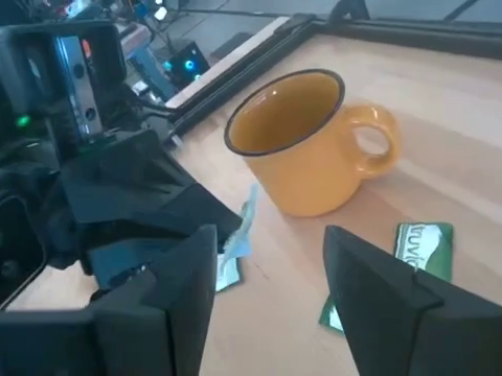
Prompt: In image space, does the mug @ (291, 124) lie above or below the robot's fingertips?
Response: Above

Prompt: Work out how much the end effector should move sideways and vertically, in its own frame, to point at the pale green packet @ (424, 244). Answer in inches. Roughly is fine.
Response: 5 inches to the right, then 3 inches down

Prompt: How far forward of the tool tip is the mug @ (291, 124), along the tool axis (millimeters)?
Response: Roughly 244 millimeters

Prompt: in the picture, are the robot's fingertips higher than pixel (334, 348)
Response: Yes

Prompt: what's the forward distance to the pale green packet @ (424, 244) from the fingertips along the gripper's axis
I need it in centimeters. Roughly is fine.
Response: Roughly 12 centimeters

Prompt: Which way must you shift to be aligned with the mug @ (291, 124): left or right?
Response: Right

